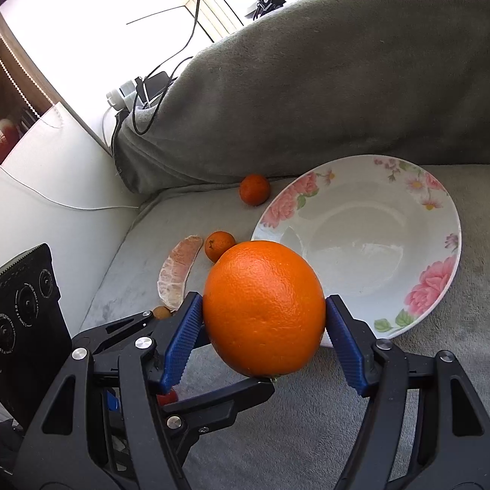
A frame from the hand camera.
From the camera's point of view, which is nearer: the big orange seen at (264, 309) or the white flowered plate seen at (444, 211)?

the big orange

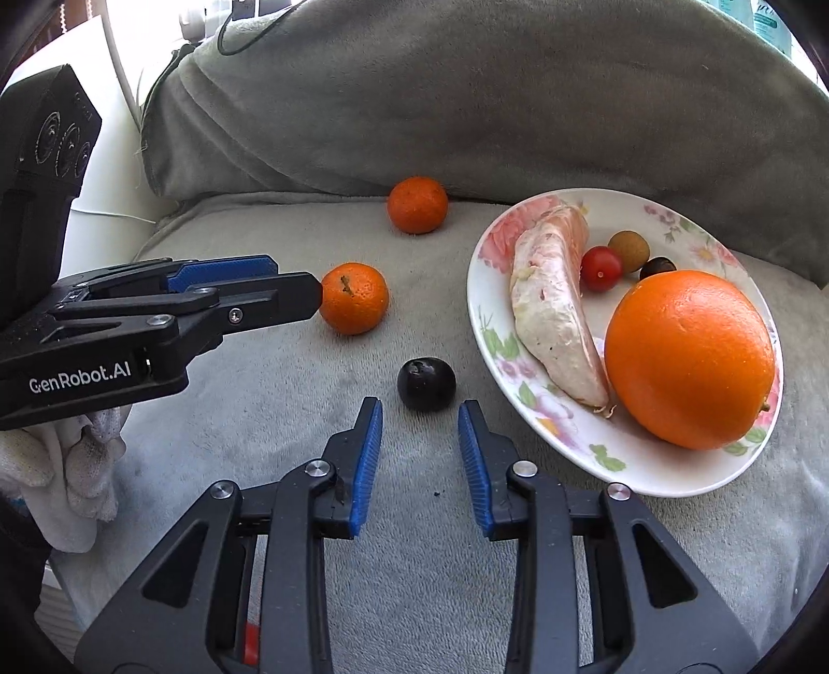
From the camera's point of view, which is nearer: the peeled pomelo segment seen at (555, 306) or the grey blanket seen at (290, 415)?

the peeled pomelo segment

